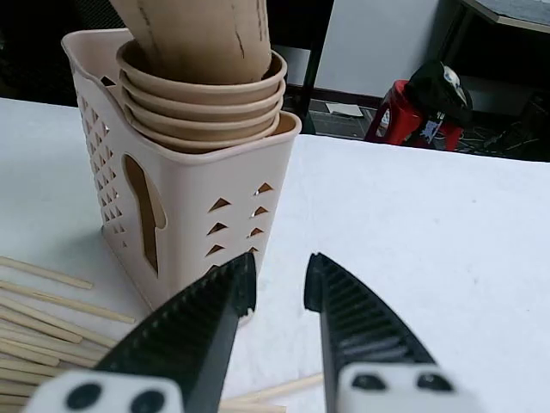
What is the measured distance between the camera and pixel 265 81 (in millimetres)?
157

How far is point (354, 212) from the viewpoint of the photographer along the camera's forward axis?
390 millimetres

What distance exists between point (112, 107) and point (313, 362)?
203mm

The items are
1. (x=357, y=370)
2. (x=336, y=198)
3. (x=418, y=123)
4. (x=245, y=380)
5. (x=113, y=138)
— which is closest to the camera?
(x=357, y=370)

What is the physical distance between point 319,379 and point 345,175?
0.767 feet

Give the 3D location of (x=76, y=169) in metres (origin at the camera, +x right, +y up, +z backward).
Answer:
(-0.183, 0.031, -0.373)

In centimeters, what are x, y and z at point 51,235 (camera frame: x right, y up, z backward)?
(-17.4, -2.6, -31.3)

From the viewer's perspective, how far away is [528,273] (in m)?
0.361

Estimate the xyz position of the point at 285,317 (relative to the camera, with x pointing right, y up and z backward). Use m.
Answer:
(0.011, -0.085, -0.290)

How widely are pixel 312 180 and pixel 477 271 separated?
0.583ft

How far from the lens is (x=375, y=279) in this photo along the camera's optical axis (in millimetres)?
330

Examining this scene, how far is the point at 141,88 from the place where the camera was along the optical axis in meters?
0.163

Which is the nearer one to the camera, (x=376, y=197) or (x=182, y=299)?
(x=182, y=299)

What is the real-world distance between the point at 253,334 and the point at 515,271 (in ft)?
0.827

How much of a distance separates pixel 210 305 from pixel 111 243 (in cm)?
22.2

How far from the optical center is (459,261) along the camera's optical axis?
0.359m

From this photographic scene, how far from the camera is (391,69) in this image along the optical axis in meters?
1.842

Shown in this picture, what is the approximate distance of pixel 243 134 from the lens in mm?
169

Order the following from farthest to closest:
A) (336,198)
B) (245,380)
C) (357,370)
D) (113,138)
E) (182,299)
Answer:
(336,198), (245,380), (113,138), (182,299), (357,370)

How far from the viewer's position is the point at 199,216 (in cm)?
18.3

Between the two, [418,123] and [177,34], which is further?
[418,123]

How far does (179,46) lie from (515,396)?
1.004 feet
